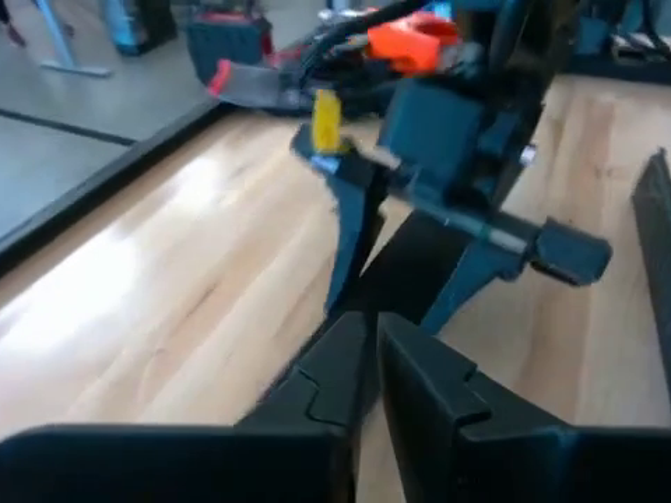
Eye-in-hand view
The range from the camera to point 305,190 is 16.7 in.
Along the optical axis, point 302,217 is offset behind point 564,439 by 14.1 in.
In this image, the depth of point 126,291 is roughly 13.2 in.
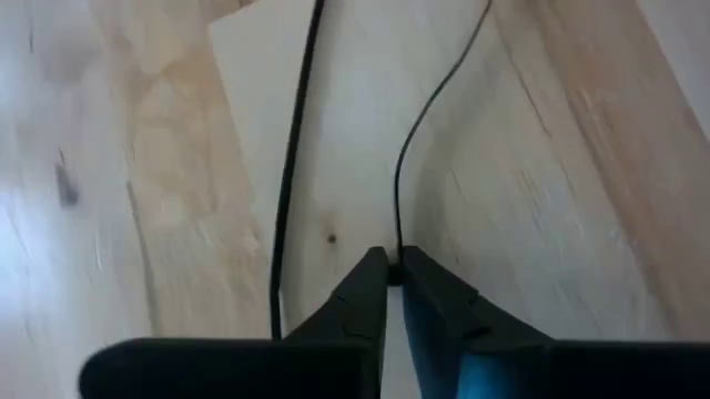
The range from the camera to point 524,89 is 3.7 in.
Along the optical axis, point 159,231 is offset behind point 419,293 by 1.1 in.
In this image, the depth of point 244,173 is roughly 4.1 in.
